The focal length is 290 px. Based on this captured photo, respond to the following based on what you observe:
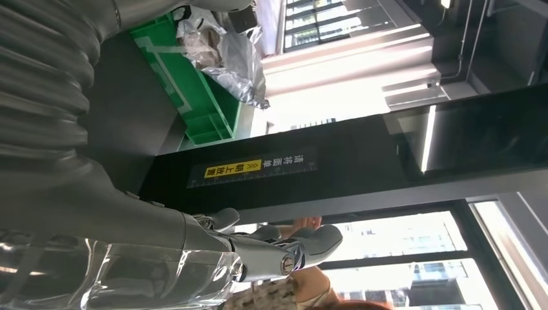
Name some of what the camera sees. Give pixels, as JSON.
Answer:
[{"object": "package", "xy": [229, 54]}, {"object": "basket", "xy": [196, 113]}]

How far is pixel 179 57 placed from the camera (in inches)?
21.00
